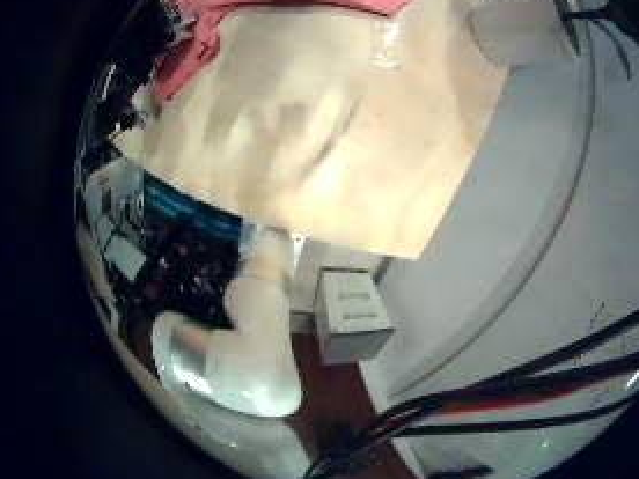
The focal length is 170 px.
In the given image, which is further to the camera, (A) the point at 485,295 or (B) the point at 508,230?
(A) the point at 485,295

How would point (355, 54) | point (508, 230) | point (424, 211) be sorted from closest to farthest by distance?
1. point (355, 54)
2. point (424, 211)
3. point (508, 230)

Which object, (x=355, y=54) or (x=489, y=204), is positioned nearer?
(x=355, y=54)

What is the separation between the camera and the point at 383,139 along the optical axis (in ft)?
0.815

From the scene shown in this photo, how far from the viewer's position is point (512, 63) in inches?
2.73

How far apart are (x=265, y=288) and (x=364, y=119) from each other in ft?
0.955

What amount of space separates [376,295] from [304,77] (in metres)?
1.270

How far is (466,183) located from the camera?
0.617 metres

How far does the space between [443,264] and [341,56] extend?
944mm

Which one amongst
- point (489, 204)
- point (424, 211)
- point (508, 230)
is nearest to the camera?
point (424, 211)

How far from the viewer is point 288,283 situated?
0.288 metres

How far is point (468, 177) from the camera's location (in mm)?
600

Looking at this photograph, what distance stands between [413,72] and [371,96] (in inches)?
3.66

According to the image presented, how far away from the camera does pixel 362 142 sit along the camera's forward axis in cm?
25.3

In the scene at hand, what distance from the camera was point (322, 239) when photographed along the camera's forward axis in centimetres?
36.4

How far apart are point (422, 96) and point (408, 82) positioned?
3.8 cm

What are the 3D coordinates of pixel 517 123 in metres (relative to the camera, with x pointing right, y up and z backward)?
(0.830, 0.467, -0.294)

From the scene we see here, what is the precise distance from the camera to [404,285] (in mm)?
1036

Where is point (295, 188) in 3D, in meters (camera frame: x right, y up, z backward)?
(-0.045, 0.085, -0.303)

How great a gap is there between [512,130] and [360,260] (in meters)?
1.263

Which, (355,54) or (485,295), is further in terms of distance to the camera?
(485,295)

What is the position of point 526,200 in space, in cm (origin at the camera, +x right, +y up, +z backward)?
(76.0, 9.2, -33.0)

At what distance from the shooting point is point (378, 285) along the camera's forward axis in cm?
131.1
